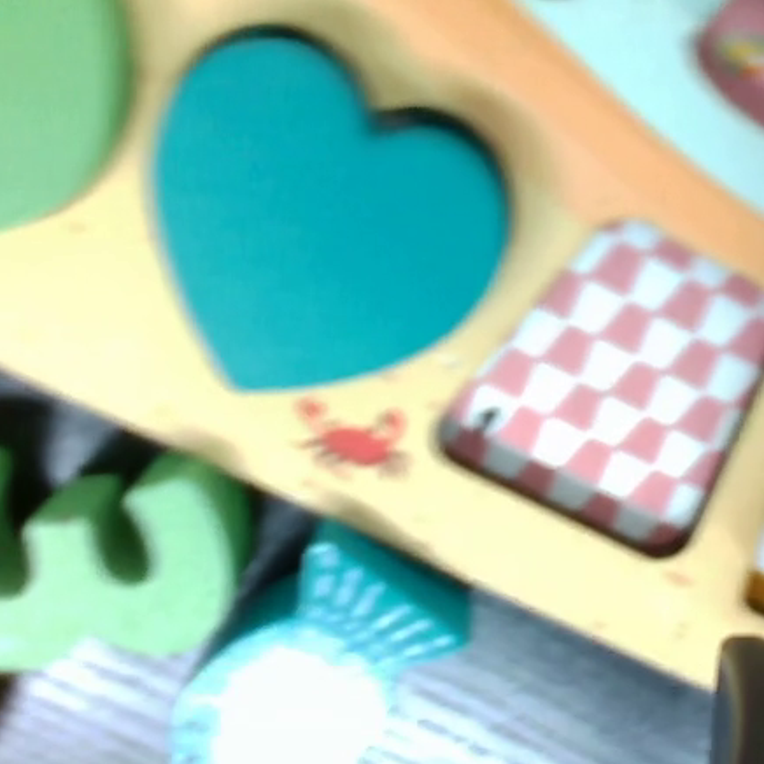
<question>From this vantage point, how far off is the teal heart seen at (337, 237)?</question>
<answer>0.108 meters</answer>
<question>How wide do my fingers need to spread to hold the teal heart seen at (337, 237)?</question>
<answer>0.034 meters</answer>
